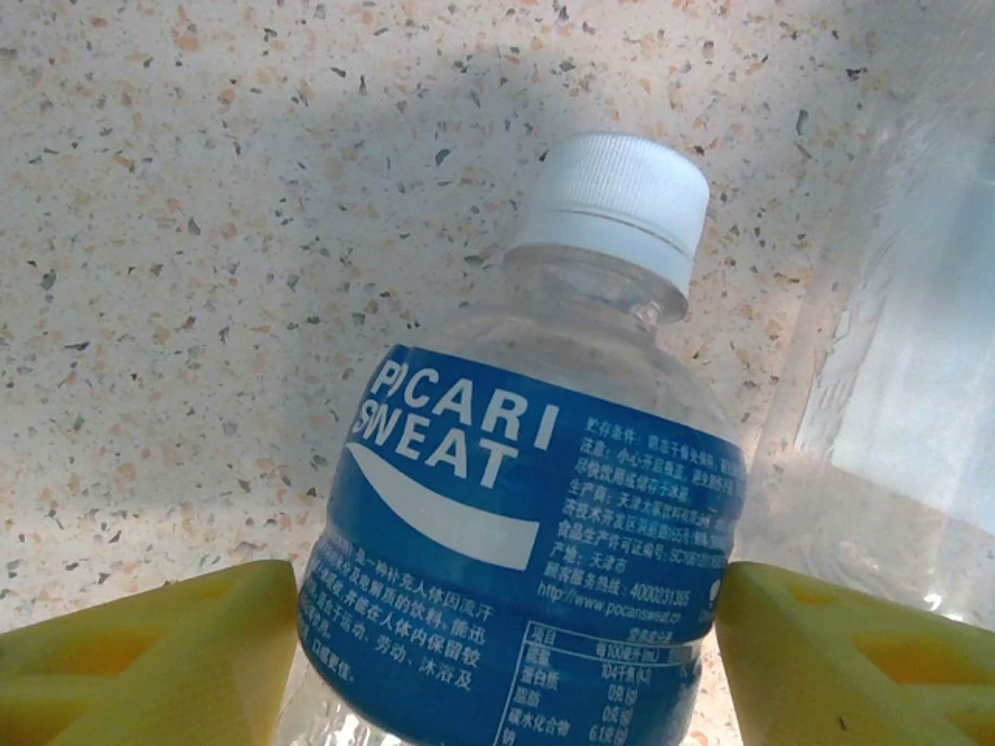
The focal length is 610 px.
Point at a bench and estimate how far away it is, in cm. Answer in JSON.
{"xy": [233, 233], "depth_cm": 13.6}
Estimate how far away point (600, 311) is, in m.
0.097
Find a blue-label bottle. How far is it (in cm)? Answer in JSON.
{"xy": [530, 529], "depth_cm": 7.6}
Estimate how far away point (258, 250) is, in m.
0.136
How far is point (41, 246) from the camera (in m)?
0.134
